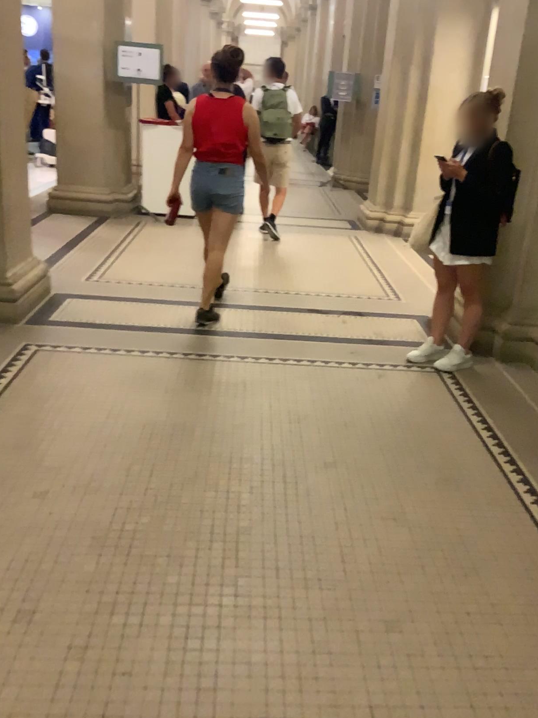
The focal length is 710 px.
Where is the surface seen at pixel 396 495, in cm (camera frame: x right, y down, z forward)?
(49, 53, 275)

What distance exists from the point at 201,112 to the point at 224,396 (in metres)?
1.86

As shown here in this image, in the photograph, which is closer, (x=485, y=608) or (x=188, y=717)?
(x=188, y=717)

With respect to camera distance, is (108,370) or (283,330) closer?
(108,370)

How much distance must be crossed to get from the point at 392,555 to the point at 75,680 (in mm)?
1080

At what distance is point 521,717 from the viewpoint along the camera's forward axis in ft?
5.89

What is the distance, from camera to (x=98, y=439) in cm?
303

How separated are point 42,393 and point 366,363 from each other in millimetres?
1783

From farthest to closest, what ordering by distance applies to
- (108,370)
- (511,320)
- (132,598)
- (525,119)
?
(511,320) → (525,119) → (108,370) → (132,598)

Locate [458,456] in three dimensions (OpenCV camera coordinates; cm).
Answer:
(83, 43, 310)

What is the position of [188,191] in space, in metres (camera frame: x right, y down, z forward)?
(-0.52, -1.07, 4.51)

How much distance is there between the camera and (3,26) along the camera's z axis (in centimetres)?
395

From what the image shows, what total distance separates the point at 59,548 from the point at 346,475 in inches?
45.0

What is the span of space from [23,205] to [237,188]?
1.33 meters

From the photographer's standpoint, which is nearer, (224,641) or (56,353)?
(224,641)

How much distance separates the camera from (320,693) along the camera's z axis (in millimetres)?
1826

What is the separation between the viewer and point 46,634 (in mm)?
1961

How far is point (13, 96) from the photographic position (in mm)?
4104

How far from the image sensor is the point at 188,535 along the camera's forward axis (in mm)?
2426

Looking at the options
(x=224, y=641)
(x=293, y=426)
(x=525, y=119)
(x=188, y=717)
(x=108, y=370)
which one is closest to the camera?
(x=188, y=717)

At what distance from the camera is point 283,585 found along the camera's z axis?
2.22 metres

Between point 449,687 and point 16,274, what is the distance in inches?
139

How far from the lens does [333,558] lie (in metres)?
2.36
